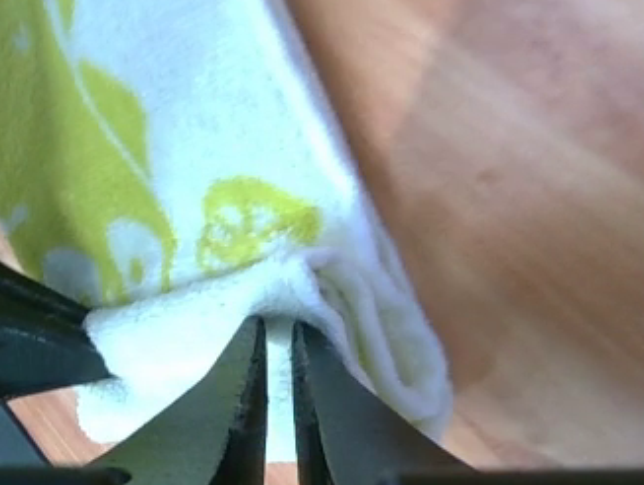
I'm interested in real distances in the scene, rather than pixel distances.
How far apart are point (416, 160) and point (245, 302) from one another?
44 mm

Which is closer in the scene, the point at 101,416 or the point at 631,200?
the point at 631,200

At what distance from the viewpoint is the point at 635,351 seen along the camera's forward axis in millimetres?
115

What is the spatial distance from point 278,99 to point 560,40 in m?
0.05

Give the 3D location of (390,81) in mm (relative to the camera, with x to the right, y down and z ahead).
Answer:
(11, -27, 127)

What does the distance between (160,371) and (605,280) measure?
0.349 ft

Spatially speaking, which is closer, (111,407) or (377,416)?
(377,416)

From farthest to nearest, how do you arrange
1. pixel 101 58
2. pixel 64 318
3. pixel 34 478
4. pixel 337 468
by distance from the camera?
pixel 64 318
pixel 101 58
pixel 337 468
pixel 34 478

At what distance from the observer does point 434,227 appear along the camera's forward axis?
0.13 m

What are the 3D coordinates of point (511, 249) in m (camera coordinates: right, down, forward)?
(0.030, 0.001, 0.123)

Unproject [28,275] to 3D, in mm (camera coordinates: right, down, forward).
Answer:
(-84, 9, 215)

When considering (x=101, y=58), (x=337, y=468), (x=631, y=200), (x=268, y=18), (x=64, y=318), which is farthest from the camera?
(x=64, y=318)

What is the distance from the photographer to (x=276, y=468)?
0.20 metres

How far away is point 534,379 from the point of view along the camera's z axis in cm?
13.0

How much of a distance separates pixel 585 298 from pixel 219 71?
72 mm

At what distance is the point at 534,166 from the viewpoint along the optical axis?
0.378 ft

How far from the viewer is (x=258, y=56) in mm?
130

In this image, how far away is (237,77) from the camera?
133 millimetres

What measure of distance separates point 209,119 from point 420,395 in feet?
0.21

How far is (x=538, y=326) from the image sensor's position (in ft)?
0.41

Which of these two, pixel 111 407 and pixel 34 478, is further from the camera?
pixel 111 407

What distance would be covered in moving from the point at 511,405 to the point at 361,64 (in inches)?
2.54

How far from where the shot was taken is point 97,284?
190 mm
